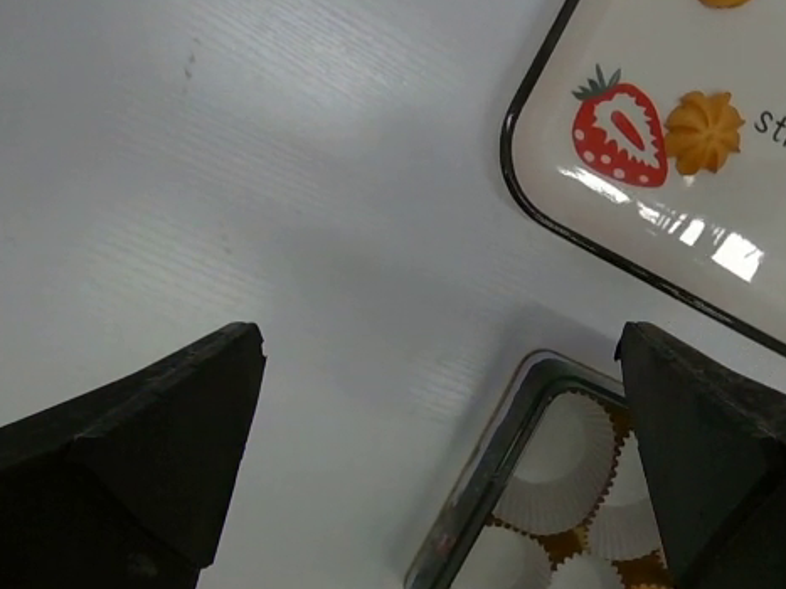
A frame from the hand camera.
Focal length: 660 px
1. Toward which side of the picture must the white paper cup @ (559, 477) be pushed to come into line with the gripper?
left
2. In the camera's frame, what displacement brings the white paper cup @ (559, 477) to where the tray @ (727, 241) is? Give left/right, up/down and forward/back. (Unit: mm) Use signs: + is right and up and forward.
(+92, +126, +5)
